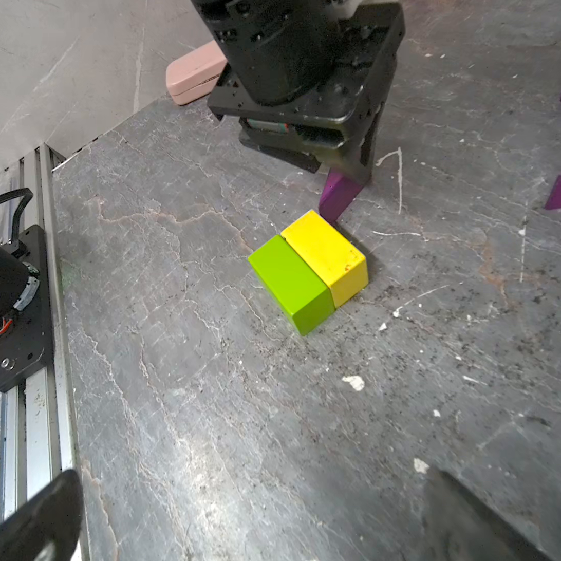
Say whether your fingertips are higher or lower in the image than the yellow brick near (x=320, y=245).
lower
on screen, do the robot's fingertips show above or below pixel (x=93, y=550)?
above
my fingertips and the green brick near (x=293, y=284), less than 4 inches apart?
no
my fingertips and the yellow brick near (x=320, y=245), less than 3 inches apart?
no
